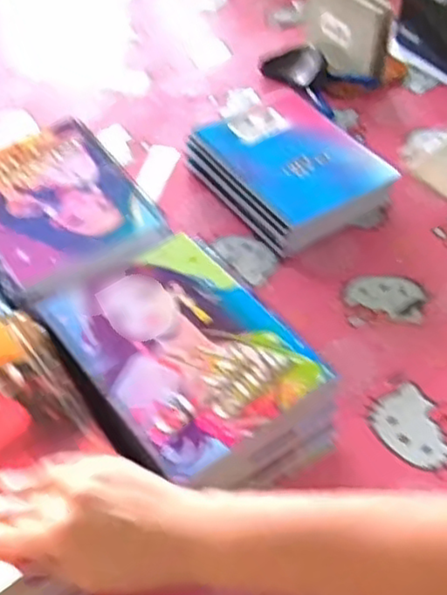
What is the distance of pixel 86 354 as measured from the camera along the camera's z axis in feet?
1.776

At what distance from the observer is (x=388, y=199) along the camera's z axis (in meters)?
0.791

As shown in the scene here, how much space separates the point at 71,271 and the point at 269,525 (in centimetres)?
32.2

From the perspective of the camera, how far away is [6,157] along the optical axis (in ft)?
2.312

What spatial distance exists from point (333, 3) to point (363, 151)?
0.961 ft

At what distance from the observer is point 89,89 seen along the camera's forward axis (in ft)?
3.230

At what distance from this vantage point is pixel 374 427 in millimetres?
606

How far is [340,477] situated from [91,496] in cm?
26.3

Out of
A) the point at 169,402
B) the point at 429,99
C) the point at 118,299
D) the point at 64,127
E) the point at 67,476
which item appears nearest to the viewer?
the point at 67,476

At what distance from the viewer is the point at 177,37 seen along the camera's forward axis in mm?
1072

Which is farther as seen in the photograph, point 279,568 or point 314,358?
point 314,358

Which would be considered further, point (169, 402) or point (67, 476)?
point (169, 402)

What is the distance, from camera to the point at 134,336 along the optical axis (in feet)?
1.833

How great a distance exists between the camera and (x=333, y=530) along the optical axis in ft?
1.188

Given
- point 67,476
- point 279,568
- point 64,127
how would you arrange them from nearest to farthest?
point 279,568
point 67,476
point 64,127

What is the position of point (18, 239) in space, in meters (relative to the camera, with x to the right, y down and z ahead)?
(-0.187, -0.053, 0.627)

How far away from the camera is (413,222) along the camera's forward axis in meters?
0.776

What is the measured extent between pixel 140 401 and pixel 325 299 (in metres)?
0.266

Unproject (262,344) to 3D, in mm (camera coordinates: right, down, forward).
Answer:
(31, 37, 547)

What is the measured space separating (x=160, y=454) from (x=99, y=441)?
0.044 meters

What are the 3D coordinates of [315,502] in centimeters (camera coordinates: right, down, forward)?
(5.0, 11.1, 37.1)

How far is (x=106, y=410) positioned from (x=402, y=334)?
31.0 cm

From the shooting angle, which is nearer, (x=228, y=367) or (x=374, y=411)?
(x=228, y=367)
